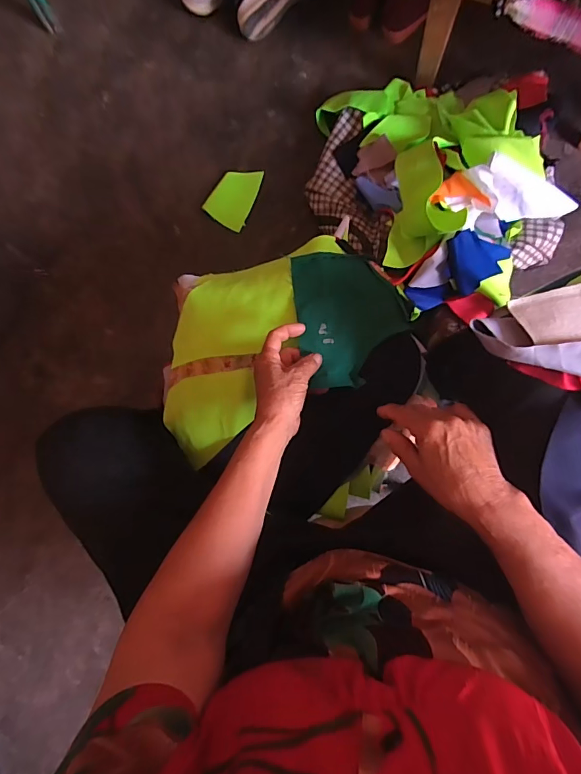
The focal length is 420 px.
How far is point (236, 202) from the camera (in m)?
0.928
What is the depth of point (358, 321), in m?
0.538
